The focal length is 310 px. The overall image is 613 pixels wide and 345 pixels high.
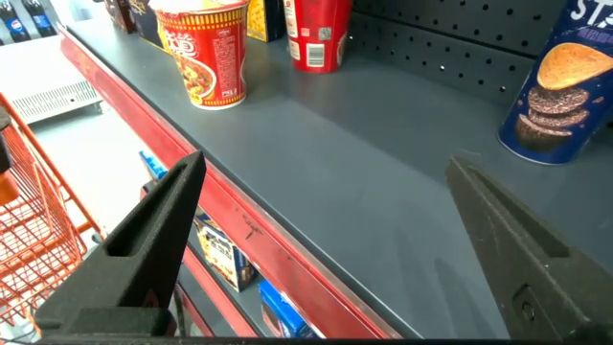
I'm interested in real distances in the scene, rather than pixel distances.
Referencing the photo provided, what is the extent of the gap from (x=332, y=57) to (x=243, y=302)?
0.48m

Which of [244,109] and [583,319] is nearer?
[583,319]

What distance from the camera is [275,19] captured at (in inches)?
20.29

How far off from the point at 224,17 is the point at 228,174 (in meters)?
0.15

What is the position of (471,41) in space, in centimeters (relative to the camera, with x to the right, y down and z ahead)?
(19.6, -15.3, 36.6)

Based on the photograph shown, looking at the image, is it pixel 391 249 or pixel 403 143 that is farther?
pixel 403 143

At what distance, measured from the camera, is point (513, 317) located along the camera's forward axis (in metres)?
0.08

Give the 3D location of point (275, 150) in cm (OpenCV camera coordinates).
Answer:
(-2.9, -2.0, 30.4)

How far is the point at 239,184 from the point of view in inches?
10.93

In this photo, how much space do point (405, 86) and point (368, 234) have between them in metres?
0.24

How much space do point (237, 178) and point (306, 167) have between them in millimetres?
63

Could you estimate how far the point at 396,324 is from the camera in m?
0.19

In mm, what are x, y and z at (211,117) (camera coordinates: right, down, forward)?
(-104, -60, 347)

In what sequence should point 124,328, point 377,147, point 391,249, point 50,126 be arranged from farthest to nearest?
1. point 50,126
2. point 377,147
3. point 391,249
4. point 124,328

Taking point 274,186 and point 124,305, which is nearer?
point 124,305

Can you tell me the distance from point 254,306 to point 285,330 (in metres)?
0.14

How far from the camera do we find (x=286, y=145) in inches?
12.22

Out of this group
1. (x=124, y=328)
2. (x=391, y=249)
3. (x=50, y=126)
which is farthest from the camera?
(x=50, y=126)

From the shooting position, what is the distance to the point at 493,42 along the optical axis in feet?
1.14

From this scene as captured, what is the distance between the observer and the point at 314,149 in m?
0.31

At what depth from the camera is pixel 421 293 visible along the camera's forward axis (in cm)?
20.1

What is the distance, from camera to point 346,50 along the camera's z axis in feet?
1.59

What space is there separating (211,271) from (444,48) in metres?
0.59
